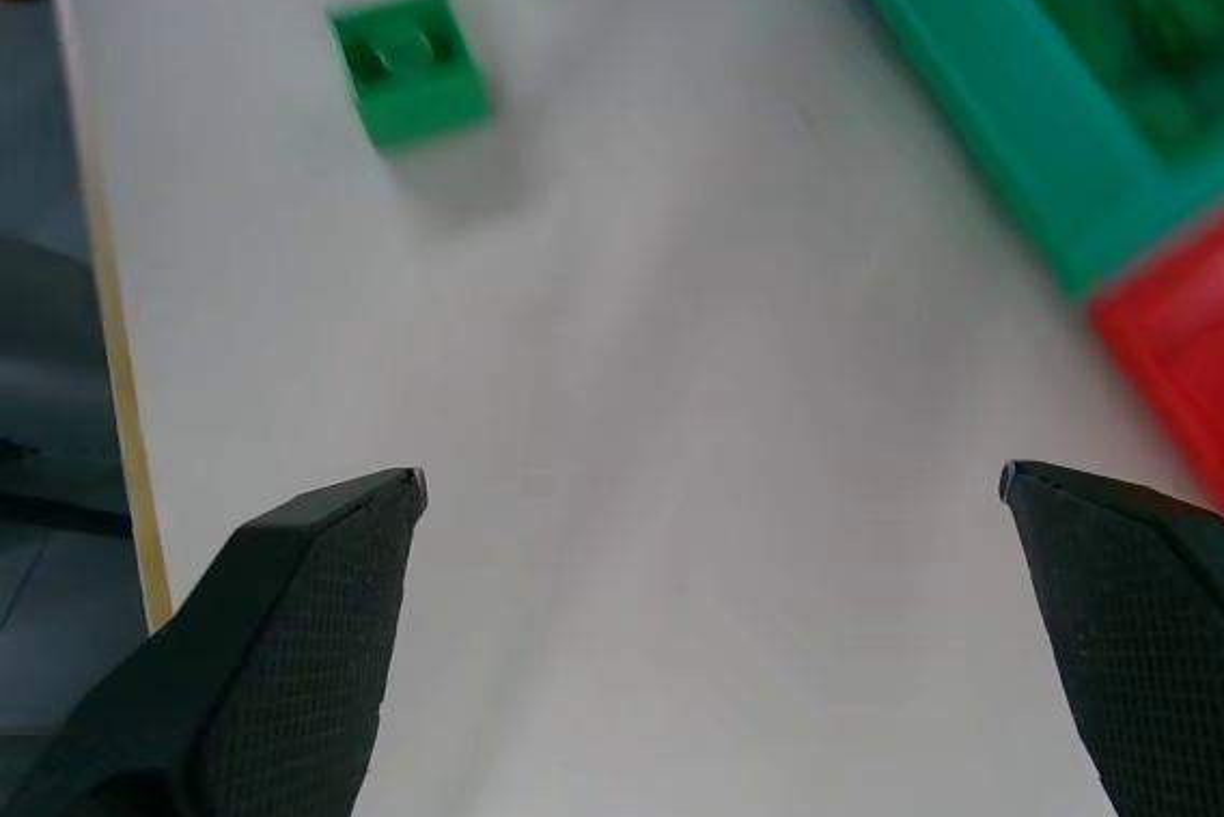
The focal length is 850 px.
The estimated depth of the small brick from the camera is 22.6 centimeters.
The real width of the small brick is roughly 3.2 centimeters.
